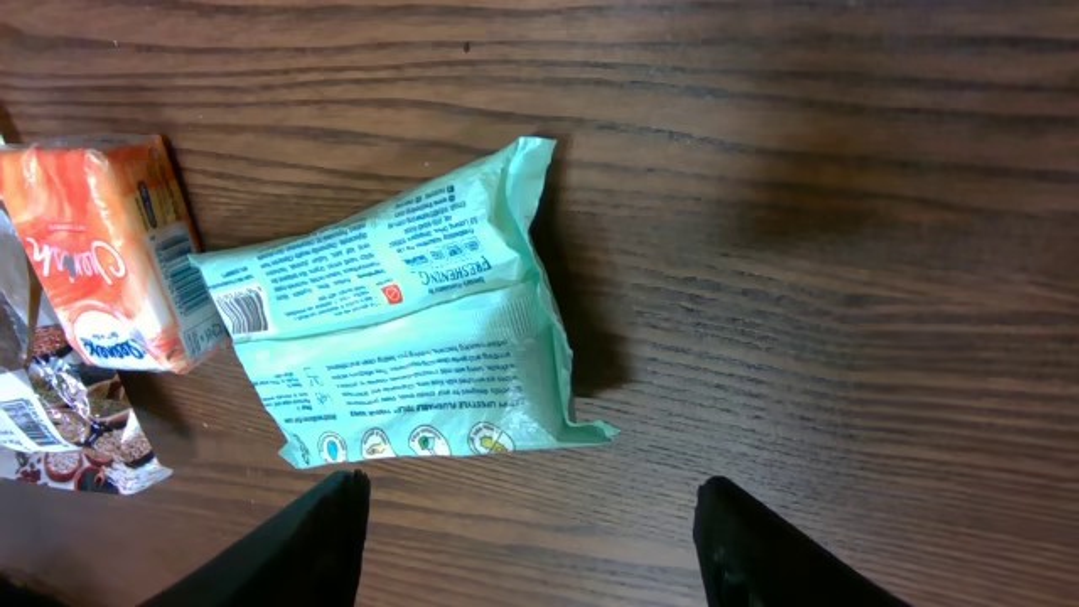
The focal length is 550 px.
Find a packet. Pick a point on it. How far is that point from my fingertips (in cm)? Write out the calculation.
Where the fingertips would meet: at (533, 502), depth ≈ 9.5 cm
Packet: at (391, 312), depth ≈ 14.3 cm
Forward = object depth - fingertip depth = 14.3 - 9.5 = 4.8 cm
Right of the fingertips ≈ -3.7 cm
Down from the fingertips ≈ -3.2 cm
Straight-line distance = sqrt(forward^2 + right^2 + down^2) = sqrt(4.8^2 + (-3.7)^2 + (-3.2)^2) = 6.9 cm
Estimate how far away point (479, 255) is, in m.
0.126
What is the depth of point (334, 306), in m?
0.148
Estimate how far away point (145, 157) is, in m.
0.164
